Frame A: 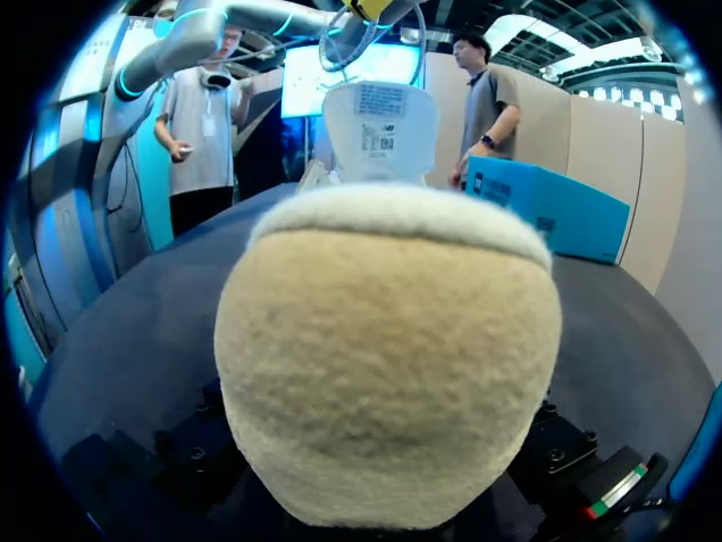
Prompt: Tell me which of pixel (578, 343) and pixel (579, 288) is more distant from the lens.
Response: pixel (579, 288)

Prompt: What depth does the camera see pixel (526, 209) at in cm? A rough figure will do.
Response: 31 centimetres

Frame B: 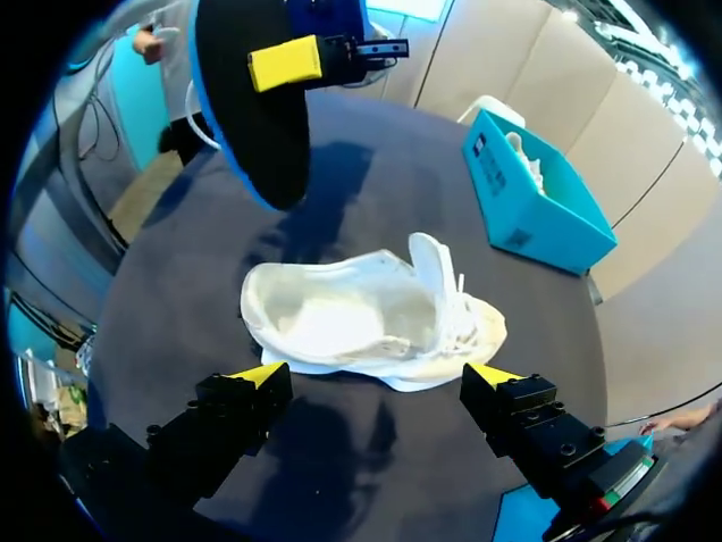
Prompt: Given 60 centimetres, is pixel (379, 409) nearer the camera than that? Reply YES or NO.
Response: YES

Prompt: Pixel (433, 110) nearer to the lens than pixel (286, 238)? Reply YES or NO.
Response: NO

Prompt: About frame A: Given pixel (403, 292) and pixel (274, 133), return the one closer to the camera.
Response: pixel (403, 292)

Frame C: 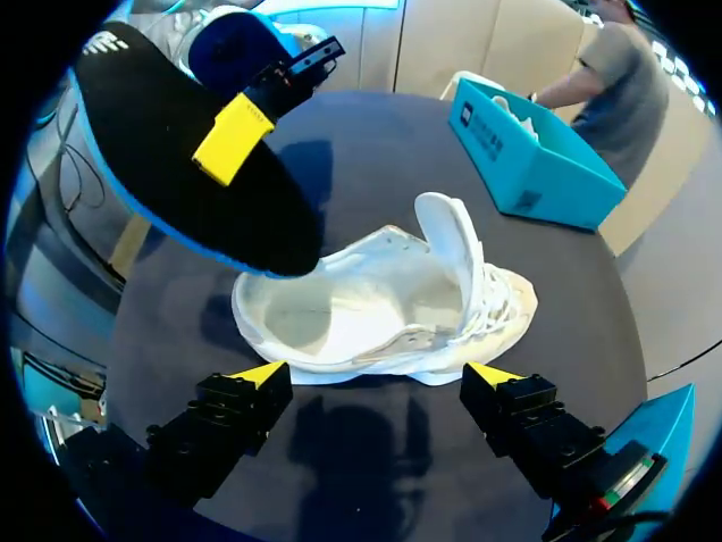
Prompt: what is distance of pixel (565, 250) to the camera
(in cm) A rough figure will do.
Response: 31 centimetres

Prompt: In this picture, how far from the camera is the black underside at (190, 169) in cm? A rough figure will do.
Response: 7 centimetres

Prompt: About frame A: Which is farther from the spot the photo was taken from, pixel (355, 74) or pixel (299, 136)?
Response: pixel (299, 136)

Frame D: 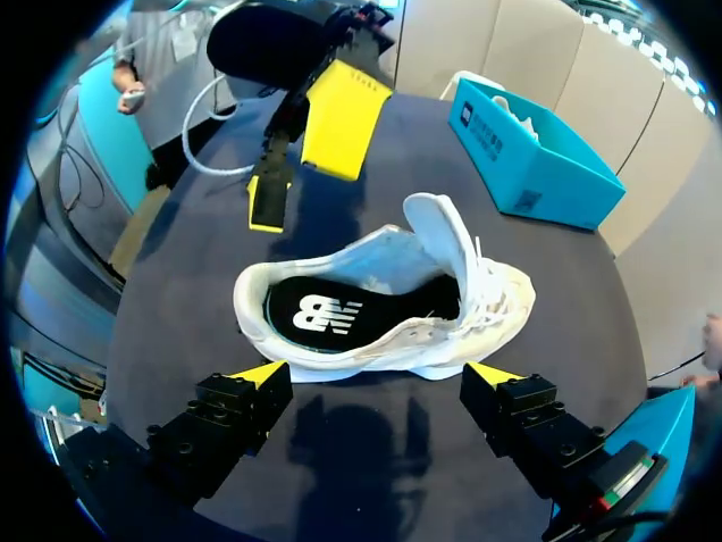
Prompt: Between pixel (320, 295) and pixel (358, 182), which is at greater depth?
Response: pixel (358, 182)

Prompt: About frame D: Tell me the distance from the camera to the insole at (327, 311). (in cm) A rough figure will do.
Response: 18 centimetres

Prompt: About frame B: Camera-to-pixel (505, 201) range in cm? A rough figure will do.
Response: 35 centimetres

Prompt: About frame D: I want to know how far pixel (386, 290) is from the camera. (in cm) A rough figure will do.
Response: 20 centimetres

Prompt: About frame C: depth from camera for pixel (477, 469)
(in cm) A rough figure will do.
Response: 16 centimetres

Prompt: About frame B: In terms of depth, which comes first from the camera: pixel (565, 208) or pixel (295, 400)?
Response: pixel (295, 400)

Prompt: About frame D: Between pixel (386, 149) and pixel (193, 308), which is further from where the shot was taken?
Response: pixel (386, 149)

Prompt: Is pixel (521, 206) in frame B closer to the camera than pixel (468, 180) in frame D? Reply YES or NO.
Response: YES

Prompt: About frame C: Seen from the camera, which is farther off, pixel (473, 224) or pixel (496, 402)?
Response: pixel (473, 224)

